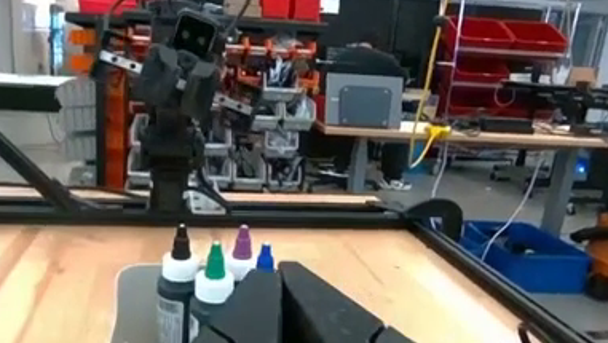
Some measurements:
> How far is the surface at (315, 18) from me, looking through this camera? Measure in m. Digits only.
2.29
> Estimate the true distance between the surface at (535, 99) and the surface at (59, 248). Measure in m. Digits only.
4.03
> Of the two, the surface at (493, 230) and the surface at (535, 99), which one is farther back?
surface at (535, 99)
> I need the actual distance from the surface at (276, 311) to the surface at (493, 230), not the on-screen one. Measure in m. Digits only.
3.02
> What distance separates the surface at (88, 39) from the camera? Measure in m. Digits only.
2.40
